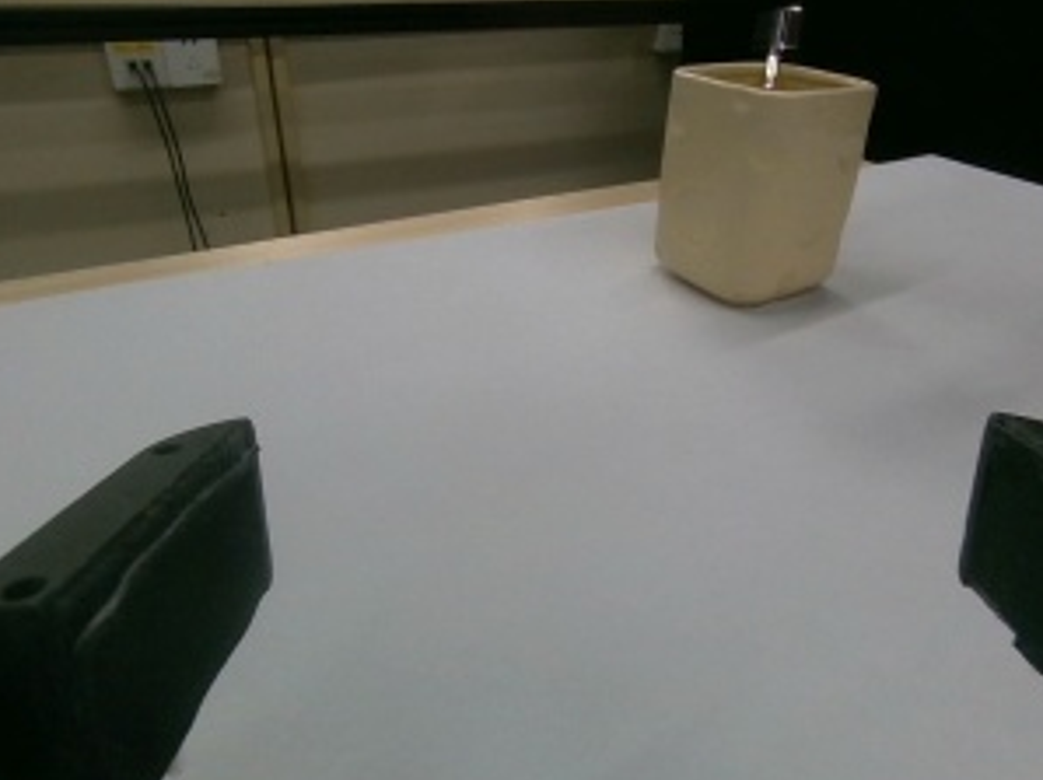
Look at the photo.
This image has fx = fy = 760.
### The cup width?
9.8cm

### How far away does the cup sit from the point where this was shot?
35.9cm

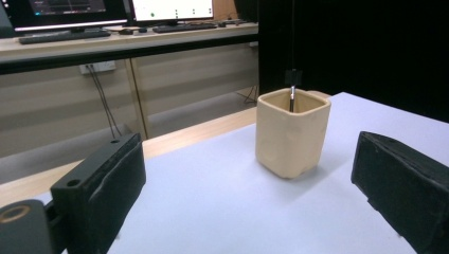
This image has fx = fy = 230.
### How far away does the cup sit from the point where this was shot?
29.5cm

